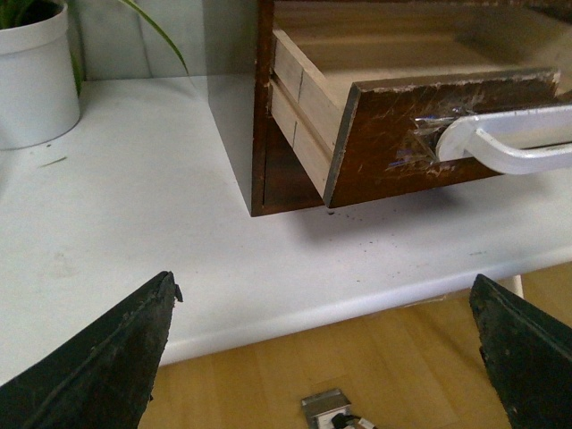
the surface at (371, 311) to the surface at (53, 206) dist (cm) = 32
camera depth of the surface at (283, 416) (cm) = 85
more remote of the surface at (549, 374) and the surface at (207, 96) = surface at (207, 96)
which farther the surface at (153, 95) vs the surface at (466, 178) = surface at (153, 95)
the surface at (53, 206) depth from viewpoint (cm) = 35
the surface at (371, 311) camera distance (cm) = 31
